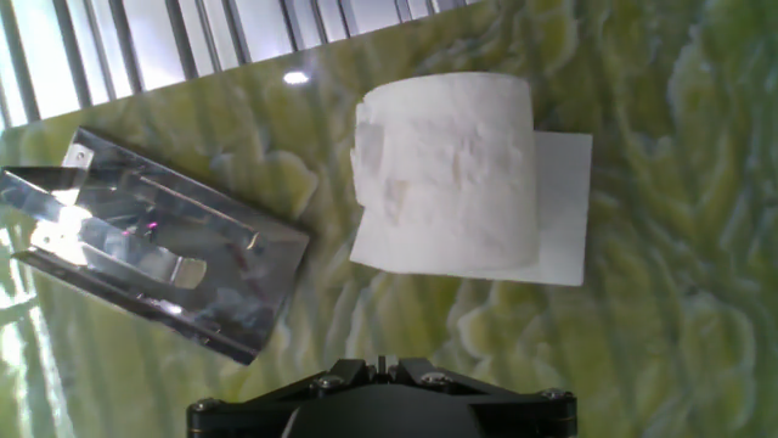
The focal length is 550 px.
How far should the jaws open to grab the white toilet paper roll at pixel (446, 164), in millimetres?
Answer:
105
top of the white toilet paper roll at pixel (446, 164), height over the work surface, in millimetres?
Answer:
99
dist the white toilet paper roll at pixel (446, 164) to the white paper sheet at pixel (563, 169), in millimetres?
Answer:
136
